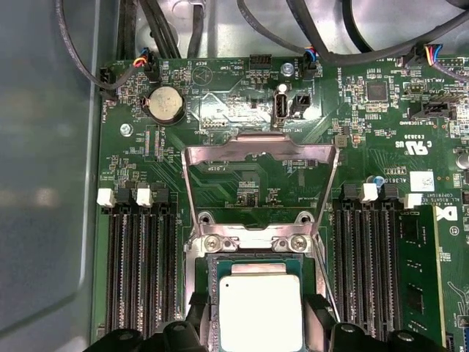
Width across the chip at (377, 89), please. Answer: 1.2cm.
